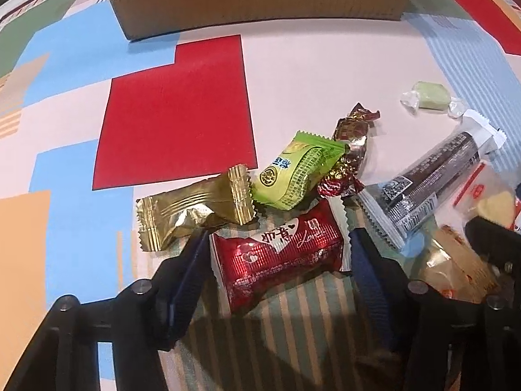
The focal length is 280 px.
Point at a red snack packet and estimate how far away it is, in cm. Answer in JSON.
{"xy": [278, 255], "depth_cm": 10.3}
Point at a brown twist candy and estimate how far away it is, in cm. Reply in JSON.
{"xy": [350, 148], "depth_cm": 12.6}
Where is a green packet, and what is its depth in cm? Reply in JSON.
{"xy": [298, 173], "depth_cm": 11.9}
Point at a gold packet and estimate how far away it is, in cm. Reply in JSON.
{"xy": [191, 212], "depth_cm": 12.1}
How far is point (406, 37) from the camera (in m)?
0.19
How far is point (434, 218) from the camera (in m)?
0.12
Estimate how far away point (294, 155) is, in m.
0.12
